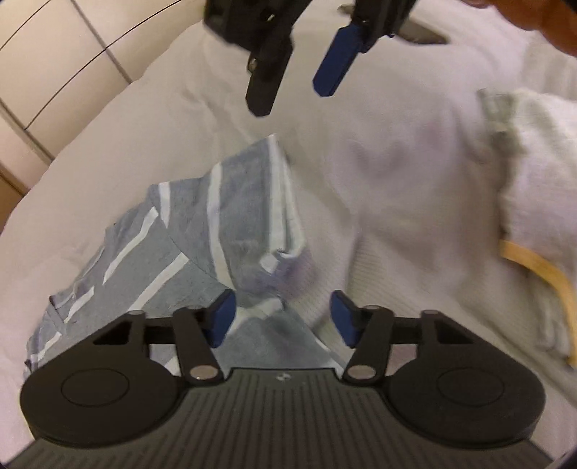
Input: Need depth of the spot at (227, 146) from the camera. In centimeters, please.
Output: Around 30.4 cm.
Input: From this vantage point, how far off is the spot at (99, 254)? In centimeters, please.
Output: Around 30.2 cm.
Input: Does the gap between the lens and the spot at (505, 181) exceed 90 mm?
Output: Yes.
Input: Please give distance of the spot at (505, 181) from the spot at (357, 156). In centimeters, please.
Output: Around 13.4 cm.
